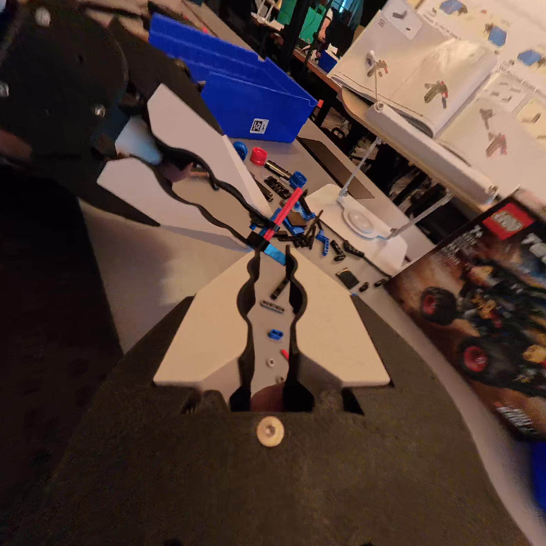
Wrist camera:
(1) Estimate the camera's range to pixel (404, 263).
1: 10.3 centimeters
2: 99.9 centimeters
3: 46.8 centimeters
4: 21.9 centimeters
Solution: 3: 46.8 centimeters
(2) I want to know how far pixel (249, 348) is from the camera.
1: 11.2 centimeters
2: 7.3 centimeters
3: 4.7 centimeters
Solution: 2: 7.3 centimeters
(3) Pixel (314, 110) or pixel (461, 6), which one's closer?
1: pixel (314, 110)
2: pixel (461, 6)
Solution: 2: pixel (461, 6)
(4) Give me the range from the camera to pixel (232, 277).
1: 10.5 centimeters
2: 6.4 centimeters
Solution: 1: 10.5 centimeters
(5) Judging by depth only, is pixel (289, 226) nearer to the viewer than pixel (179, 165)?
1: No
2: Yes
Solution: 1: No
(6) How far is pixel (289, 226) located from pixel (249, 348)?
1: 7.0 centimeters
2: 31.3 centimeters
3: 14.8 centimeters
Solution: 2: 31.3 centimeters
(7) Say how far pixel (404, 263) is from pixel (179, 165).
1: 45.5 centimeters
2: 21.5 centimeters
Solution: 1: 45.5 centimeters
